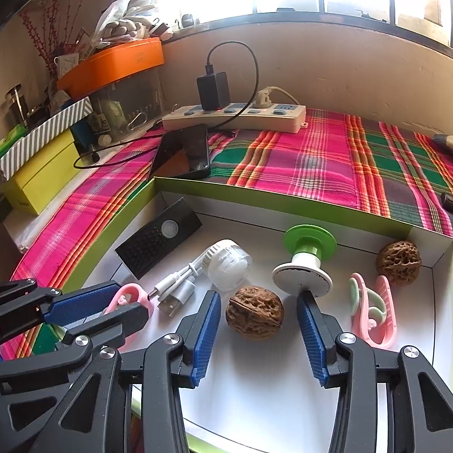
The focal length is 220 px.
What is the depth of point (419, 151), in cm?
26.3
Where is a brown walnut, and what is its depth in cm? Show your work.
Location: (255, 311)
Endpoints: (229, 302), (281, 324)
Size in the image = sqrt((281 - 229)^2 + (324 - 302)^2) = 56 px
True size ≈ 2.9 cm
Depth = focal length * true size / size in the image = 220 * 2.9 / 56 = 11.4 cm
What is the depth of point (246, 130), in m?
0.30
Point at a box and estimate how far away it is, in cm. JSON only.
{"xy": [257, 386], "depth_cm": 9.9}
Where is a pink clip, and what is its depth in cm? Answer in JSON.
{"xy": [380, 336], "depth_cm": 9.8}
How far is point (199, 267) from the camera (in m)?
0.14
